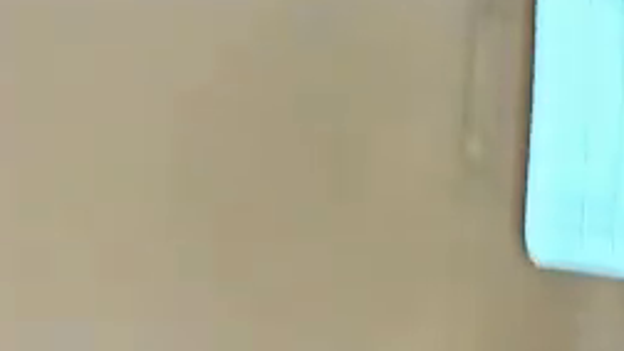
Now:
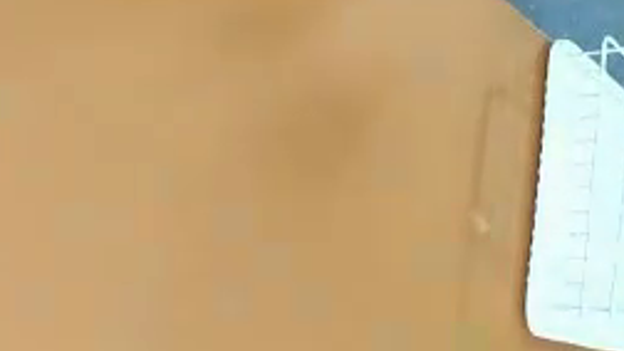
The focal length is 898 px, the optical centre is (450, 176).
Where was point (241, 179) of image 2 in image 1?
[209, 121]
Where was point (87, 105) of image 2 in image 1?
[33, 57]
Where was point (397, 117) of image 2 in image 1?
[378, 42]
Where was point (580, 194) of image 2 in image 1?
[580, 110]
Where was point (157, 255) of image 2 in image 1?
[120, 211]
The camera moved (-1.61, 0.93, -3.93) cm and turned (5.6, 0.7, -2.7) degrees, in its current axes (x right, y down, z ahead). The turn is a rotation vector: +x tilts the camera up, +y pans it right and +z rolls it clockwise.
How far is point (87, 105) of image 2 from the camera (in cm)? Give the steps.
Match in image 1: (33, 57)
Lens distortion: too large to triangulate
Depth by eye: about 45.0 cm
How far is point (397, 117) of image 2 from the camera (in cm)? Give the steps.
Match in image 1: (378, 42)
Lens distortion: small
With the camera's turn undone = (378, 42) rotated by (-5.6, -0.7, 2.7) degrees = (372, 127)
Shift in x = 372 - 397 = -25 px
Pixels from centre = 372 - 450 = -78 px
Depth = (focal length * move right - pixels from centre * move ahead) / shift = (898 * (-1.61) - (-78) * (-3.93)) / (-25) = (-1445.78 - 306.54) / (-25) = -1752.32 / (-25) = 70.1 cm
